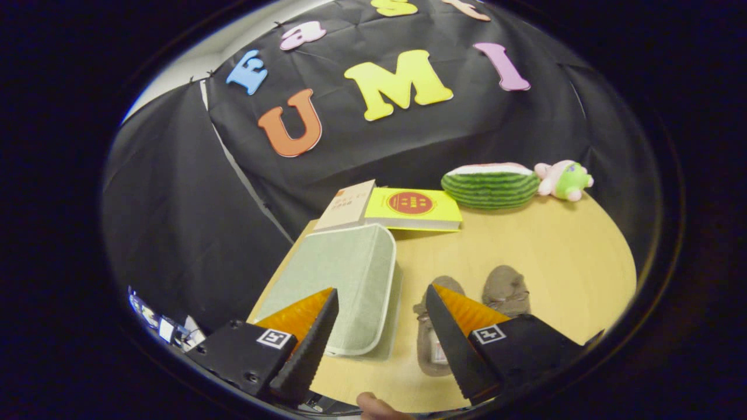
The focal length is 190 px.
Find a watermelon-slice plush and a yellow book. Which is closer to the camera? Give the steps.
Watermelon-slice plush: at (489, 186), depth ≈ 42.2 cm
Yellow book: at (414, 209), depth ≈ 50.6 cm
Compare the depths: 42.2 < 50.6
Closer to the camera: watermelon-slice plush
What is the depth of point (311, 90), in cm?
56.9
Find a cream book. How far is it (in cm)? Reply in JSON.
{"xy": [347, 207], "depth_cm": 57.9}
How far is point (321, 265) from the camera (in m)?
0.291
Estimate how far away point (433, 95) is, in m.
0.524
